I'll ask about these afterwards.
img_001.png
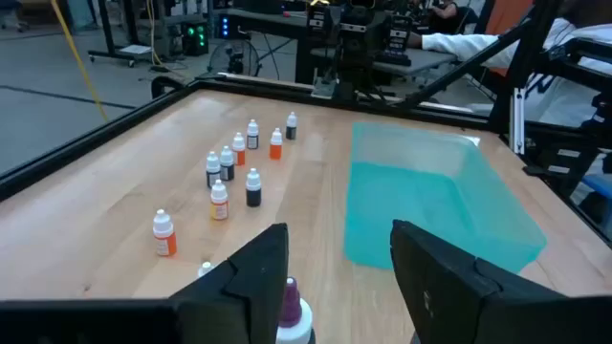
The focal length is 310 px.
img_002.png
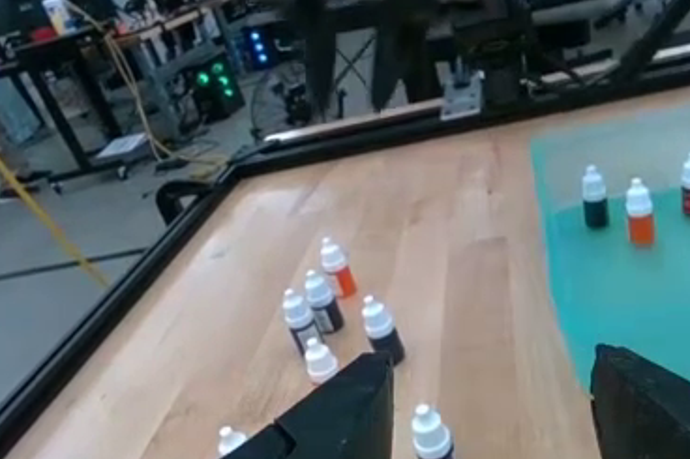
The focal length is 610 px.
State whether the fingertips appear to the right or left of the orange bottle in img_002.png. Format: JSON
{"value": "left"}
